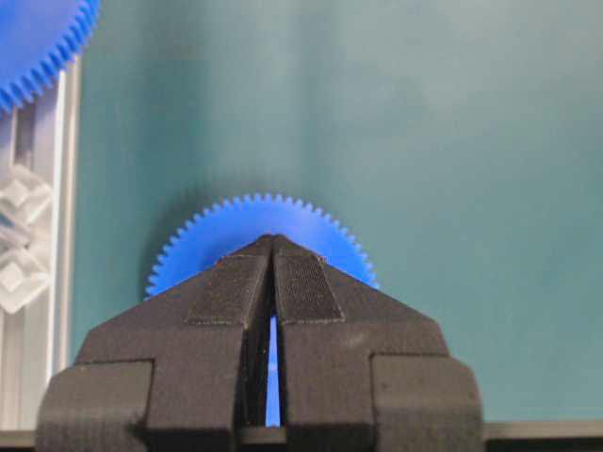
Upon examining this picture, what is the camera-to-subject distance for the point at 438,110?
313 mm

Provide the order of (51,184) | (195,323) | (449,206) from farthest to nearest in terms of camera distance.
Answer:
(449,206)
(51,184)
(195,323)

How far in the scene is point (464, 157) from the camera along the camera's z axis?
308mm

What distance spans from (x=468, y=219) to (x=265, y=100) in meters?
0.12

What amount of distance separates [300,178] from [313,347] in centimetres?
21.1

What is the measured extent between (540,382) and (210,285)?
0.22m

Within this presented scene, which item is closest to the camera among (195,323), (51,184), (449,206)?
(195,323)

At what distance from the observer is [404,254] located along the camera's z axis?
0.29 metres

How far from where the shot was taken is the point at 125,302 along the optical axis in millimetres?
277

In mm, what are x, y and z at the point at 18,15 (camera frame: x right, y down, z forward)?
(-114, -86, 249)

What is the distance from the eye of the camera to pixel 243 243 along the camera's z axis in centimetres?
28.1

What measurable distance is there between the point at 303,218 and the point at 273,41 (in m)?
0.10

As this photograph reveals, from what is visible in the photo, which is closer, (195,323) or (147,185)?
(195,323)

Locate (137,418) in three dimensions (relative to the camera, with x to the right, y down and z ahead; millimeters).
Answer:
(-21, 28, 84)

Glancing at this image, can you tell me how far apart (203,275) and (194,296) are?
14 millimetres

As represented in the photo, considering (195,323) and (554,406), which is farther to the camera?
(554,406)

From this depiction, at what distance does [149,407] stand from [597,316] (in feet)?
0.88

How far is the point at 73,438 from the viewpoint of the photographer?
7.5 cm

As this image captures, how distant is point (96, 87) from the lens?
300mm

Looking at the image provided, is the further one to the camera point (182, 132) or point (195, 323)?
point (182, 132)

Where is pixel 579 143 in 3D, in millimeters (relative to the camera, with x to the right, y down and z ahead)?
(153, -42, 315)

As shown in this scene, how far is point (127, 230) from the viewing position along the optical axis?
28.4cm

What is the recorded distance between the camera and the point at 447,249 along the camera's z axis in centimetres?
29.5
